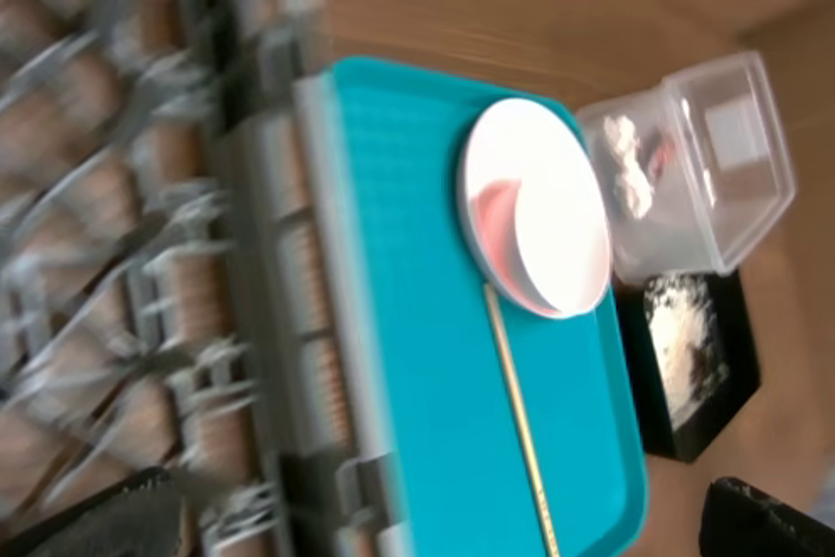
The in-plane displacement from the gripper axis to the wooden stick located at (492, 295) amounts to 0.038 metres right and 0.107 metres down.
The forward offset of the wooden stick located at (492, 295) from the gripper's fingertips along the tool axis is 0.311 metres.
